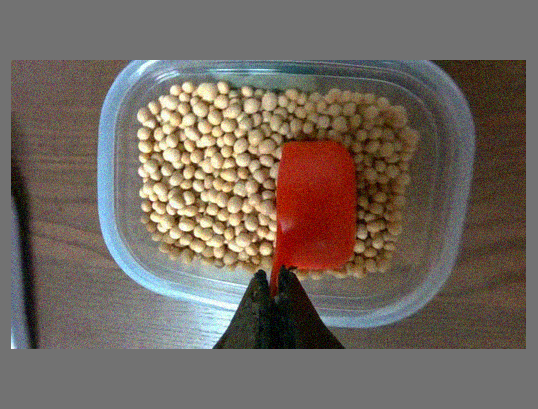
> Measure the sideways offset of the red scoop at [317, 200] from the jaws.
Right by 0.022 m
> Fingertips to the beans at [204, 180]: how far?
0.068 m
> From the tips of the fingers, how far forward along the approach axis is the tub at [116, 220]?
0.043 m
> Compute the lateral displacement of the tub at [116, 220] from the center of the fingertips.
Left by 0.075 m
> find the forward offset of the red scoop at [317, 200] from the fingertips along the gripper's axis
0.029 m
